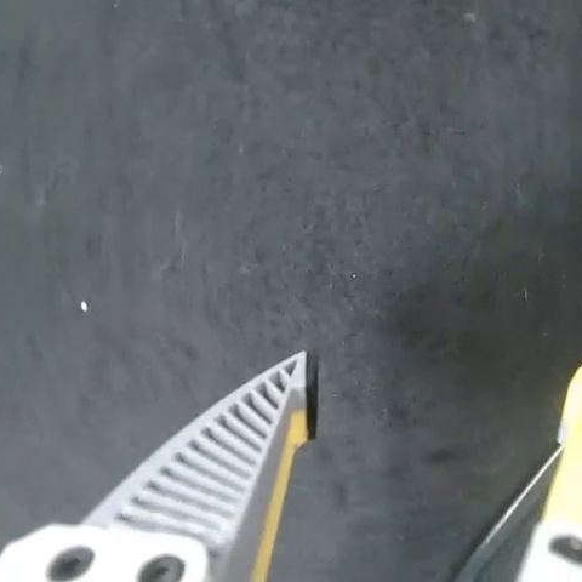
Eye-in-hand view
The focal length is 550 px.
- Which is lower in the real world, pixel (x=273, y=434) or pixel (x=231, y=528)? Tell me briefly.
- Of pixel (x=273, y=434) and pixel (x=231, y=528), pixel (x=273, y=434) is lower.
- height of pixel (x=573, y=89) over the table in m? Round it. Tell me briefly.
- Relative to the table, the height of pixel (x=573, y=89) is 0.00 metres.
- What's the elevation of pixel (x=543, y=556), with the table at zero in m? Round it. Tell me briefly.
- Measured up from the table, pixel (x=543, y=556) is at 0.08 metres.
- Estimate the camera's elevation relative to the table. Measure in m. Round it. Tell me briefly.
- The camera is 0.15 metres above the table.
